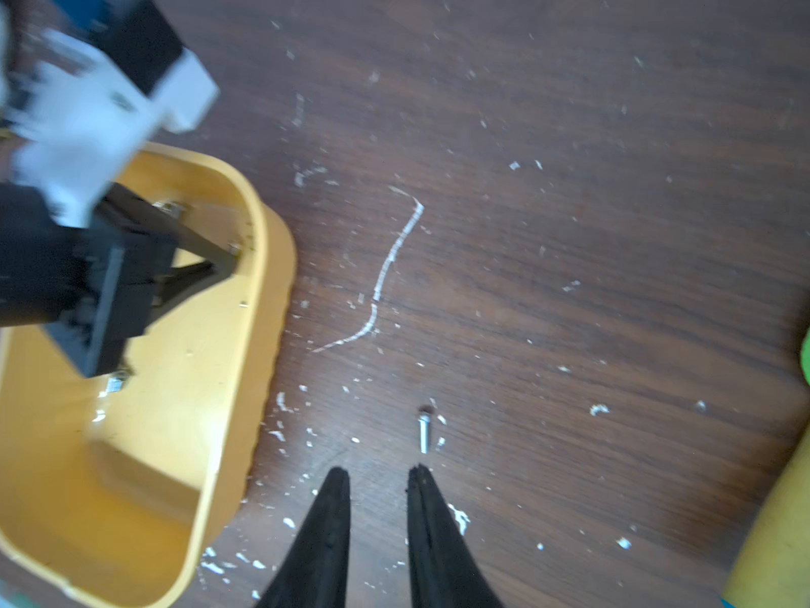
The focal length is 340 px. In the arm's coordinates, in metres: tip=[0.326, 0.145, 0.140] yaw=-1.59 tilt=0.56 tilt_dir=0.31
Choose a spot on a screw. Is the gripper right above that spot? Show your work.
Screw: at (424, 416)
Going straight down, the gripper lands at: (414, 395)
Error right in the image ≈ 0.007 m
Error up in the image ≈ -0.013 m
Image right, in the arm's axes = (cos(yaw), sin(yaw)) = (cos(-1.59), sin(-1.59)) = (-0.019, -1.000)
Image up, in the arm's axes = (-sin(yaw), cos(yaw)) = (1.000, -0.019)
Move = error right × image right + error up × image up = 0.007 × (-0.019, -1.000) + (-0.013) × (1.000, -0.019) = (-0.013, -0.007) m
Goal = tip + move = (0.326, 0.145) + (-0.013, -0.007) = (0.313, 0.138) m
Distance to move = √((-0.013)² + (-0.007)²) = 0.015 m
Lined up (within 0.02 m)? 0.015 < 0.02, so yes
